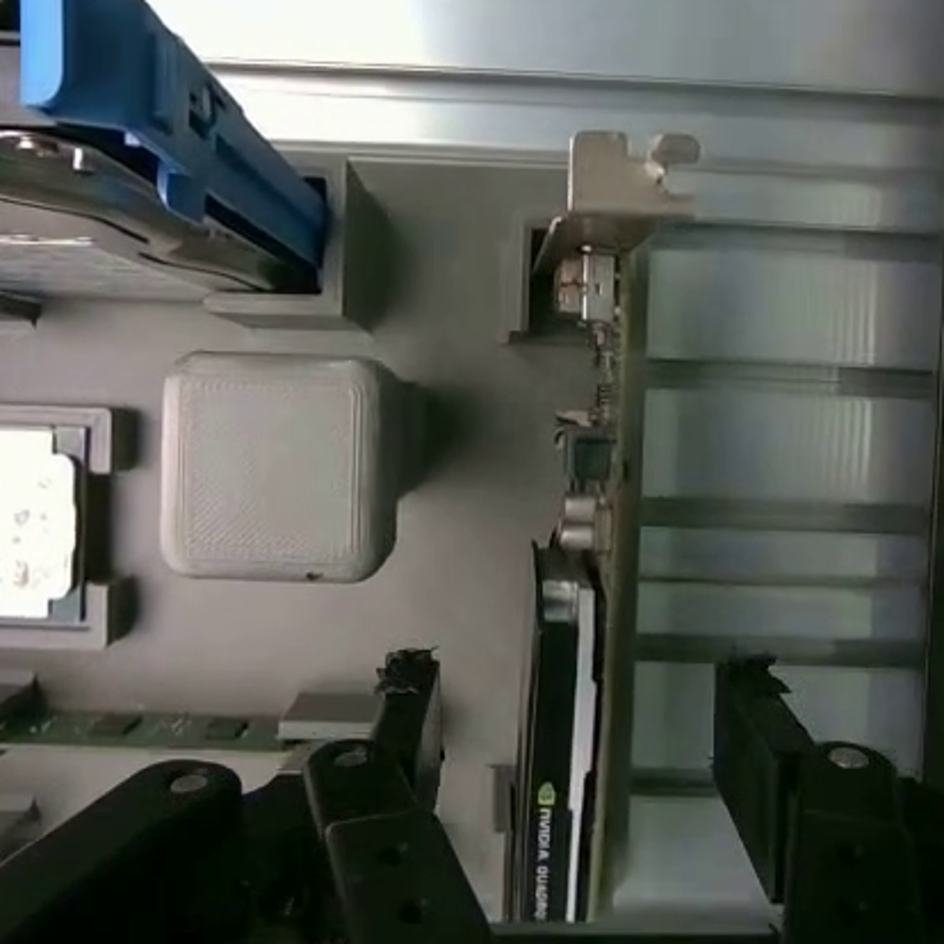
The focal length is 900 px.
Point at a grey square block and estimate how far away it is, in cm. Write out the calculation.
Position in the image: (281, 468)
Edge pixels: (287, 579), (293, 354)
Apparent size = √((293 - 287)² + (579 - 354)²) = 225 px
Actual size ≈ 2.8 cm
Depth = focal length × actual size / apparent size = 900 × 2.8 / 225 = 11.2 cm
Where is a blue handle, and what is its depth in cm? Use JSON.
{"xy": [144, 85], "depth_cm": 10.5}
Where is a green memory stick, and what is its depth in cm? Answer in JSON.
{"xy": [144, 726], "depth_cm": 24.1}
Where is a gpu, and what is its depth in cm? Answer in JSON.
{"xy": [566, 769], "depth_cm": 17.9}
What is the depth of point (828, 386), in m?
0.26
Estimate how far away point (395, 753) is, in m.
0.11
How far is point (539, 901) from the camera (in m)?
0.18
